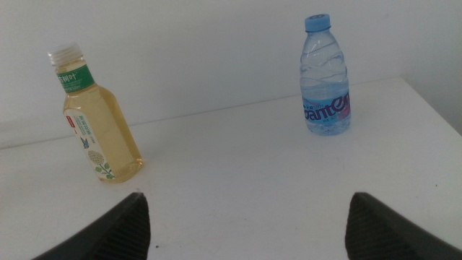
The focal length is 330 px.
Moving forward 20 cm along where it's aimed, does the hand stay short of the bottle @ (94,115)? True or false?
True.
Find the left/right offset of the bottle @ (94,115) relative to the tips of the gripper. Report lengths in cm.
Left: 19 cm.
